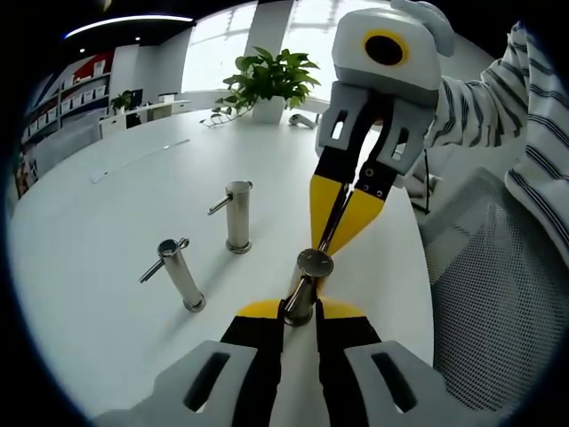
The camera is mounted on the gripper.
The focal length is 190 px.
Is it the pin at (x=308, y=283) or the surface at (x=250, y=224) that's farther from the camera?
The surface at (x=250, y=224) is deeper.
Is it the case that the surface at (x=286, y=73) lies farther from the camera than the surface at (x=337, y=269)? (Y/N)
Y
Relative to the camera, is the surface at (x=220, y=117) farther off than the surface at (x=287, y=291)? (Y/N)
Y
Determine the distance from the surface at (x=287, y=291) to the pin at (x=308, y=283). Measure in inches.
My estimate is 2.4 inches.
